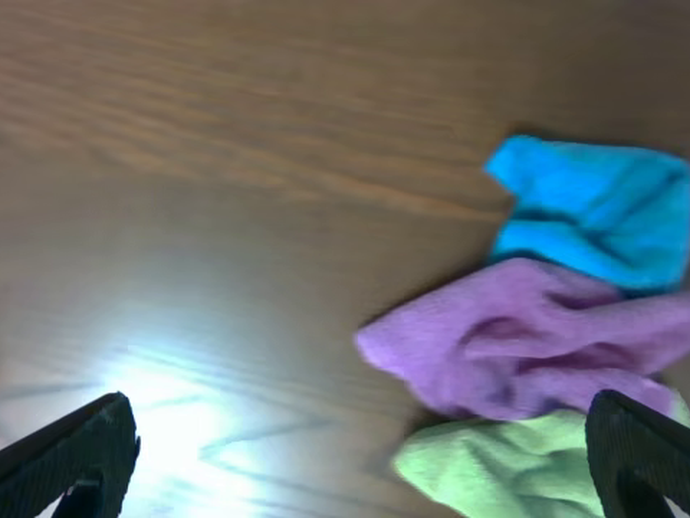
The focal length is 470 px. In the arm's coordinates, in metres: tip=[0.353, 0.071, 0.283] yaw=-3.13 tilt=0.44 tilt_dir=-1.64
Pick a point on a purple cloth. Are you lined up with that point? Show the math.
Purple cloth: pixel (506, 346)
Going straight down, the gripper lands at: (342, 301)
Offset right in the picture ≈ 0.122 m
Offset up in the picture ≈ -0.028 m
Picture right, in the arm's axes = (cos(yaw), sin(yaw)) = (cos(-3.13), sin(-3.13)) = (-1.000, -0.012)
Picture up, in the arm's axes = (-sin(yaw), cos(yaw)) = (0.012, -1.000)
Move = offset right × picture right + offset up × picture up = 0.122 × (-1.000, -0.012) + (-0.028) × (0.012, -1.000) = (-0.122, 0.027) m
Target = tip + move = (0.353, 0.071) + (-0.122, 0.027) = (0.231, 0.098) m
Length of the move = √((-0.122)² + 0.027²) = 0.125 m
Lined up (within 0.02 m)? 0.125 ≥ 0.02, so no
